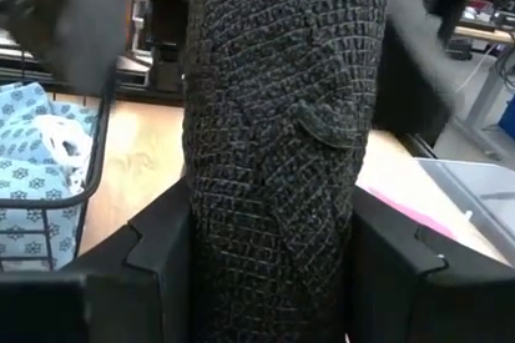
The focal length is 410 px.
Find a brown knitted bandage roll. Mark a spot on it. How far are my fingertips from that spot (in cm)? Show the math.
Where the fingertips would meet: pixel (257, 190), depth ≈ 10.9 cm
Brown knitted bandage roll: pixel (286, 20), depth ≈ 7.3 cm
Ahead = object depth - fingertip depth = 7.3 - 10.9 = -3.6 cm
Right of the fingertips ≈ 0.2 cm
Down from the fingertips ≈ -3.7 cm
Total distance = sqrt(ahead^2 + right^2 + down^2) = sqrt((-3.6)^2 + 0.2^2 + (-3.7)^2) = 5.2 cm
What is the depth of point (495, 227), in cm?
42.1
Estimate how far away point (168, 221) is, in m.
0.076
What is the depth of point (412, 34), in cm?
10.3
